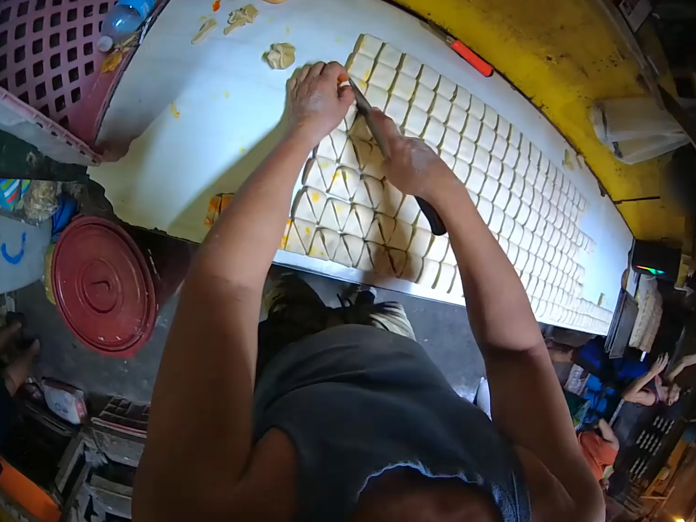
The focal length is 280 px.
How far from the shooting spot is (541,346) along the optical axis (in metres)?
0.28

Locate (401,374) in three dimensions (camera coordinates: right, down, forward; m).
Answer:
(0.060, 0.125, 0.294)

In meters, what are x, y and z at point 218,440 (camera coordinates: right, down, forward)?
(-0.092, 0.128, 0.157)

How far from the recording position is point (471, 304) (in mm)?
337

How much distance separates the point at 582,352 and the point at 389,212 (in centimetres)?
181.9

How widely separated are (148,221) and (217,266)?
223 millimetres

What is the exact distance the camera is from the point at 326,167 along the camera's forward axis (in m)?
0.43

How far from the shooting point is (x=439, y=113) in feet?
1.56

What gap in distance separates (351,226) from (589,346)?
1.93 metres

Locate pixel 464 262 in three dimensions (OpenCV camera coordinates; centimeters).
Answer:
(14.4, 0.2, 33.0)

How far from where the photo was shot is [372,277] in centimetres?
50.7

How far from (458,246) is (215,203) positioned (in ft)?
1.13

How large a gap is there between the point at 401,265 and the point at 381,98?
11.87 inches

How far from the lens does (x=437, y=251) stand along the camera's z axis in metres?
0.53

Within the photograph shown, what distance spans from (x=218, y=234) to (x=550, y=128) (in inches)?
34.25

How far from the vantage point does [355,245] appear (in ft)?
1.55

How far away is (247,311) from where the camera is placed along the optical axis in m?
0.26

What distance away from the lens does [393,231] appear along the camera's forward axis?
1.608 ft
